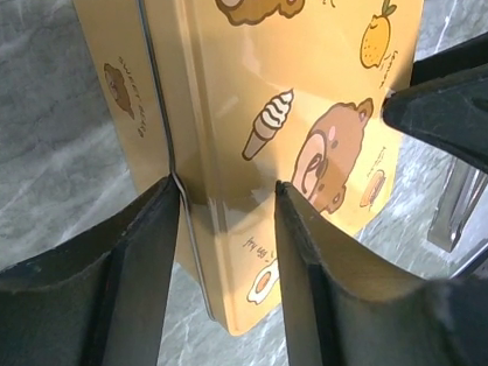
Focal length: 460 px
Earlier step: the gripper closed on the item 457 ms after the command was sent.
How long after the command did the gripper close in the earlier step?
457 ms
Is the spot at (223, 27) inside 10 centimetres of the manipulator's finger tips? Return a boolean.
True
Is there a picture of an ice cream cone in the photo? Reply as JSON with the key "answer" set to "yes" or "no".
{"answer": "yes"}
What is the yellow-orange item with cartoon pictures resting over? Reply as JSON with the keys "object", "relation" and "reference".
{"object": "yellow-orange item with cartoon pictures", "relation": "on", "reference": "grey mottled surface"}
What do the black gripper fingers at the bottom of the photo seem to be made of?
They seem to be made of black plastic or rubber.
